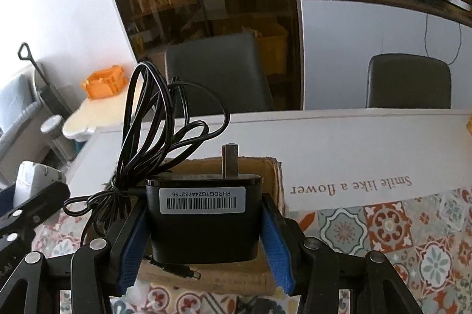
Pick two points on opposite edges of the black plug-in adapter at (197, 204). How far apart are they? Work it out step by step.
Actual size ≈ 4.9 cm
Edge pixels: (148, 207), (260, 201)
Size in the image = sqrt((260 - 148)^2 + (207 - 201)^2) = 112 px
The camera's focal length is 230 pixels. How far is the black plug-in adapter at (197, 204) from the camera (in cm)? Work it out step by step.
Distance = focal length * actual size / size in the image = 230 * 4.9 / 112 = 10.1 cm
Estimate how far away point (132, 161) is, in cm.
11.3
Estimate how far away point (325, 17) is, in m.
0.755
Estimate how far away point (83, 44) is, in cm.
150.2
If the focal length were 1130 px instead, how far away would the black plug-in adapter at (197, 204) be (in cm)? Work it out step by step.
Distance = focal length * actual size / size in the image = 1130 * 4.9 / 112 = 49.4 cm
